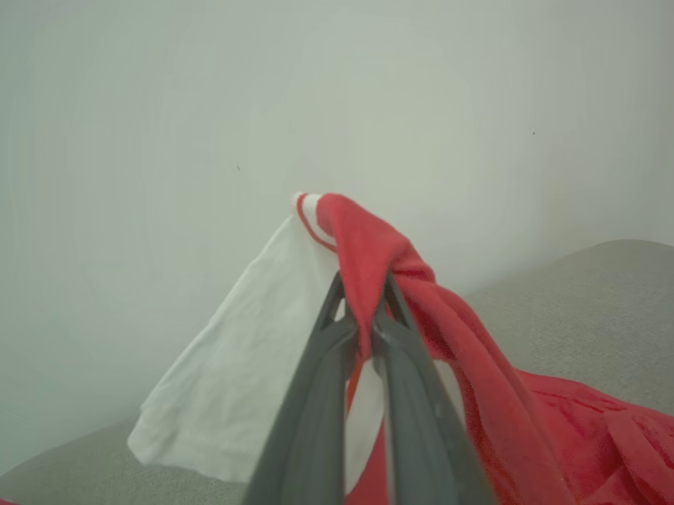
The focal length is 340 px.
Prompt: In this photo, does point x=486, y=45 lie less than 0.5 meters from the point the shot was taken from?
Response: no

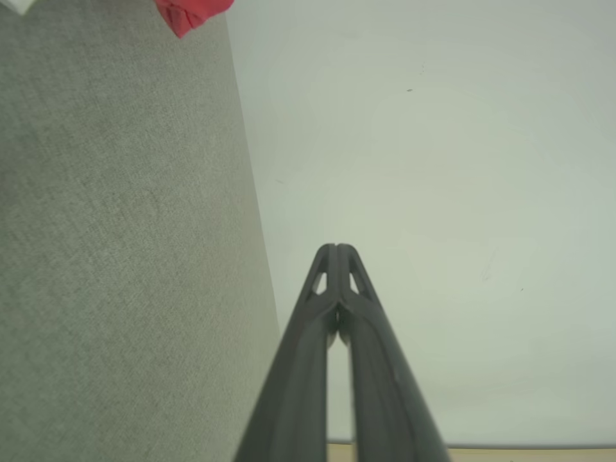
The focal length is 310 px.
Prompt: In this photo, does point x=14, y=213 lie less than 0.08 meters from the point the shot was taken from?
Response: no

